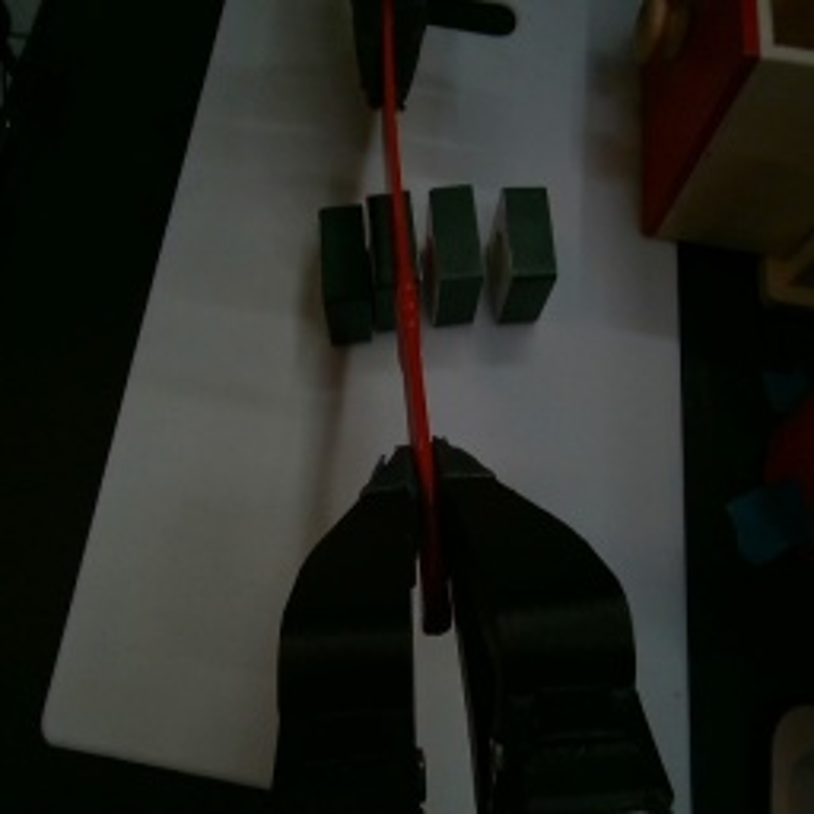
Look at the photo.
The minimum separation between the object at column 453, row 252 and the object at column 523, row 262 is 1.0 cm.
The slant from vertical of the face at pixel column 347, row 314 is 0 degrees.
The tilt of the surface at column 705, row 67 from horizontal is 87 degrees.
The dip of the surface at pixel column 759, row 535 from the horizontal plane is 1 degree.
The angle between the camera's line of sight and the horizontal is 71 degrees.
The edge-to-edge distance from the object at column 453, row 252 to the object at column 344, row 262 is 2.7 cm.
